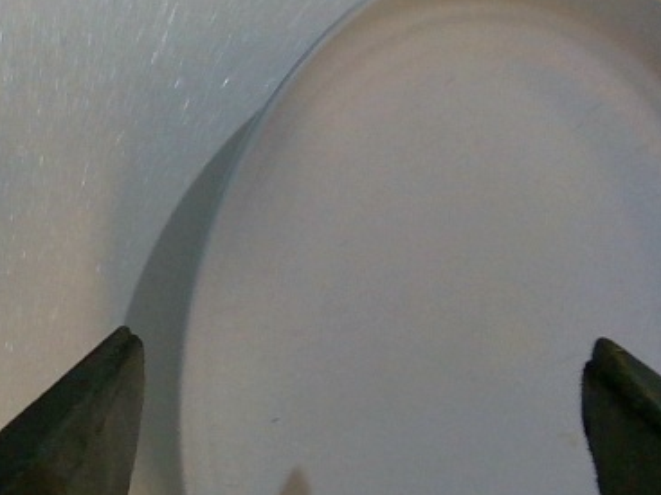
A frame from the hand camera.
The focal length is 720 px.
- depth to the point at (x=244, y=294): 15.8cm.
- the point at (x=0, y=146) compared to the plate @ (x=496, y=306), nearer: The point at (x=0, y=146).
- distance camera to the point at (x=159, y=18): 15.4cm.
